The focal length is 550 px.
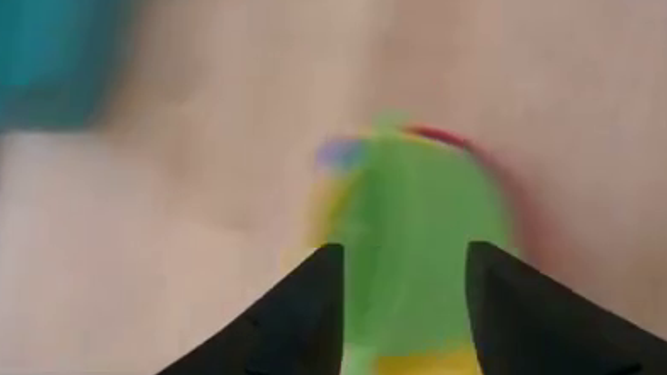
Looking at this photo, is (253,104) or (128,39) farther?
(128,39)

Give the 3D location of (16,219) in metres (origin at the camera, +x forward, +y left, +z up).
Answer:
(0.399, 0.225, -0.023)

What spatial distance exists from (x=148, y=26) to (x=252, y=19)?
83 millimetres

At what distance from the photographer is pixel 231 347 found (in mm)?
66

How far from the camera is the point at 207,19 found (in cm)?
33.5

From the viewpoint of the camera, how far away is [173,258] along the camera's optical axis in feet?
1.068

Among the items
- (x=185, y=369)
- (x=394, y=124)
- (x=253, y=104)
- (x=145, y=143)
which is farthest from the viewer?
(x=145, y=143)

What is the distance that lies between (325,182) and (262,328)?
0.702ft

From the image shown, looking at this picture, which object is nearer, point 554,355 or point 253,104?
point 554,355

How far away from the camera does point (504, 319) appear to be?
0.084m

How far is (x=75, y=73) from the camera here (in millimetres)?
330

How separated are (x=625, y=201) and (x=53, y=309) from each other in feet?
1.137

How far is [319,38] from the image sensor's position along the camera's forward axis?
11.64 inches

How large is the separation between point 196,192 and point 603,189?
21.7 centimetres

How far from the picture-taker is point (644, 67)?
0.219 m

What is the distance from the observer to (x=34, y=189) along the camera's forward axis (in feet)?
1.290

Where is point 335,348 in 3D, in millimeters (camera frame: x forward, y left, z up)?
(88, 0, -26)

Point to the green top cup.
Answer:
(403,235)
